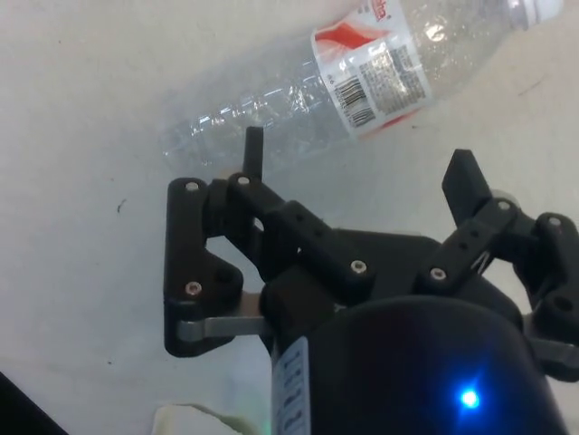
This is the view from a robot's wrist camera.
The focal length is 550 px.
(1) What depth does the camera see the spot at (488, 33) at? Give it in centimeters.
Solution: 27.8 cm
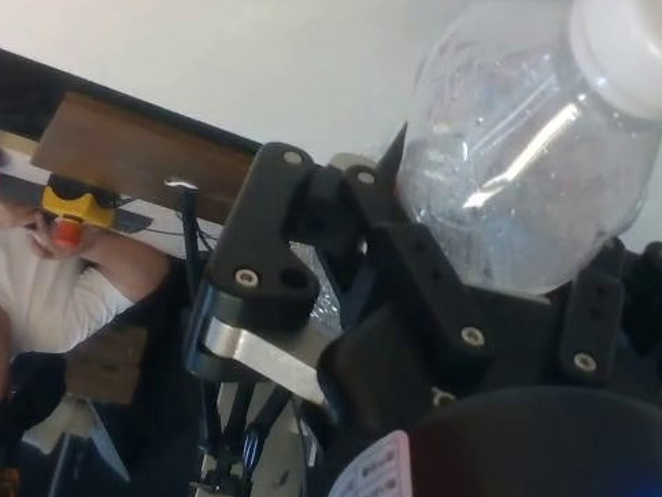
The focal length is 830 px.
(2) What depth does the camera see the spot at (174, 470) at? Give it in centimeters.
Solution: 332.4 cm
